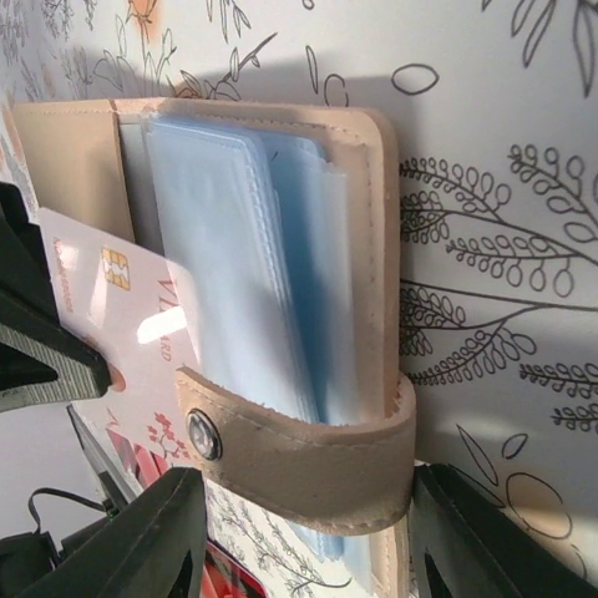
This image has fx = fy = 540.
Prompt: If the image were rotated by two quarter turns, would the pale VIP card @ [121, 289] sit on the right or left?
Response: right

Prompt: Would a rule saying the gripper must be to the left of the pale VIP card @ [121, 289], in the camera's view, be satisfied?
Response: no

